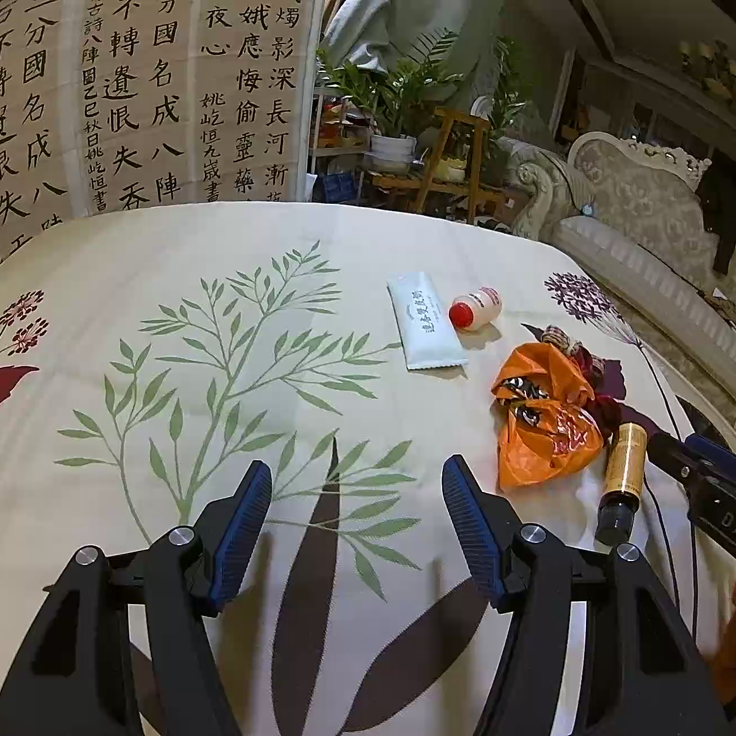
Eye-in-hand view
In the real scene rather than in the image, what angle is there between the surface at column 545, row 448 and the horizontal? Approx. 45°
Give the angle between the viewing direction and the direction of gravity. Approx. 46°
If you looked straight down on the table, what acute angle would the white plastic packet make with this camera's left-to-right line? Approx. 83°
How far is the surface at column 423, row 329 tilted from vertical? Approx. 72°
